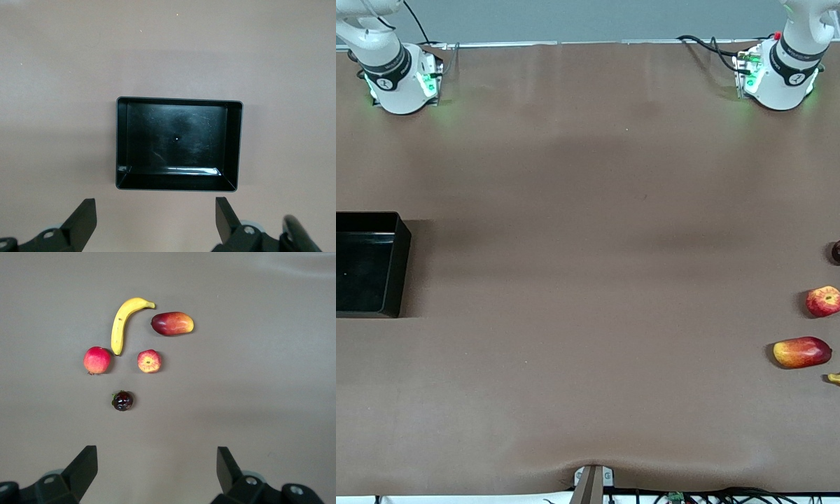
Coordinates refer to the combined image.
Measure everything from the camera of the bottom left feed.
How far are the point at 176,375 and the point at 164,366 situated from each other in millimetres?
48

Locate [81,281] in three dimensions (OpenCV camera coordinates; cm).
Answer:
(-26.9, -30.4, 62.0)

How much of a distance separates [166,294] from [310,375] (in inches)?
20.13

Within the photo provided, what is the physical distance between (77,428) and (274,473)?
0.666 meters

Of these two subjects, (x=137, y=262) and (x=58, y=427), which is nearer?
(x=137, y=262)

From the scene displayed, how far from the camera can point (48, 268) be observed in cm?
61.9

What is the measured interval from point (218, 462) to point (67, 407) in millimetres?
637

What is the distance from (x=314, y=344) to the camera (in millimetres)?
618

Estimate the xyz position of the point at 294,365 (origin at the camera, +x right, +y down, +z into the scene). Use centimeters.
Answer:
(38.6, -4.5, 62.6)

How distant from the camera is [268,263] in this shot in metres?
0.599

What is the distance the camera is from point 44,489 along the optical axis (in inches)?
3.81

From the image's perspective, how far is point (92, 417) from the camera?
663mm

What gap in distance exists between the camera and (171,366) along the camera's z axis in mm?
638

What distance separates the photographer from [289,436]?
0.649 m

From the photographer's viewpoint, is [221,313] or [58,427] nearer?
[221,313]

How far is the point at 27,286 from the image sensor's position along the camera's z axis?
625mm

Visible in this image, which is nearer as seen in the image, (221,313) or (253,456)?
(221,313)
